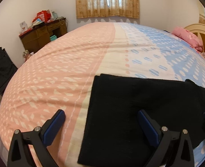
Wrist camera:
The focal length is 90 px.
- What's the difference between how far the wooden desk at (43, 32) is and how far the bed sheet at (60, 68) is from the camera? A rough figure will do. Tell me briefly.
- Around 96 cm deeper.
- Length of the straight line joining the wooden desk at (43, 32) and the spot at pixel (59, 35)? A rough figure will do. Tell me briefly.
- I'd say 65 cm.
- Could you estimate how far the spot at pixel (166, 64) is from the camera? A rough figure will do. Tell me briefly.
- 23 cm or so.
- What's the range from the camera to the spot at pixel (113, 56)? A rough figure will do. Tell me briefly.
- About 24 cm.
